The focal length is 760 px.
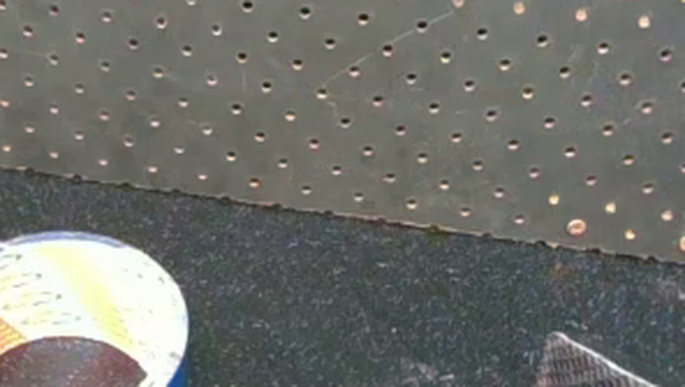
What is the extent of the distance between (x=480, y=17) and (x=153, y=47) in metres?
0.145

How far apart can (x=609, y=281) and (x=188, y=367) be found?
202 millimetres

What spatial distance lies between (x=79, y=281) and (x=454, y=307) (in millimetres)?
164

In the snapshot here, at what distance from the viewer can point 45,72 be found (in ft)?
1.141

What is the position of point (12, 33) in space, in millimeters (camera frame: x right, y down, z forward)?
(-157, -76, 337)

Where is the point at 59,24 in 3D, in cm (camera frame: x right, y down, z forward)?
(-13.3, -7.9, 33.5)

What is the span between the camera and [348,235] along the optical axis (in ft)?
1.243

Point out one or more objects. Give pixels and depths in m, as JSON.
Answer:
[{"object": "tape roll", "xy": [47, 374], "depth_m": 0.277}]

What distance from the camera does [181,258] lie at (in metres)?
0.342

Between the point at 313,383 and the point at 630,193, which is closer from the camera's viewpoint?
the point at 313,383

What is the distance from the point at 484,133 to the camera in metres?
0.367

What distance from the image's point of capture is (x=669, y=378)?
338mm

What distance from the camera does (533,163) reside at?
37.5 cm

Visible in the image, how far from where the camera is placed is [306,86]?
0.353 meters

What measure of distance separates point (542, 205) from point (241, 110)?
149 mm

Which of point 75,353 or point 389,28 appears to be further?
point 389,28

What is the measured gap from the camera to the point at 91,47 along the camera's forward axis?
342 mm

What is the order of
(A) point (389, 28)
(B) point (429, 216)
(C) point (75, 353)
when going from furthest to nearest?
(B) point (429, 216)
(A) point (389, 28)
(C) point (75, 353)
